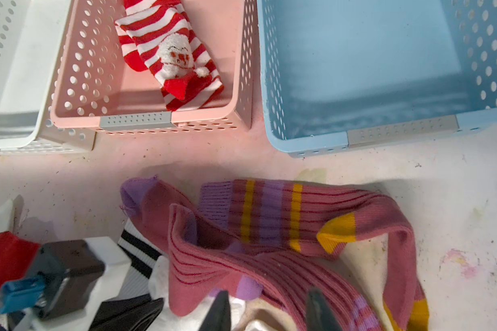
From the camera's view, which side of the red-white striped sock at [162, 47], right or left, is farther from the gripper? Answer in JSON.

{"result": "left"}

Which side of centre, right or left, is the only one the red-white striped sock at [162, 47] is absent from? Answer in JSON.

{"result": "right"}

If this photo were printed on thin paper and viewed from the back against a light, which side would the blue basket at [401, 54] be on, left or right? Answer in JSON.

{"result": "left"}

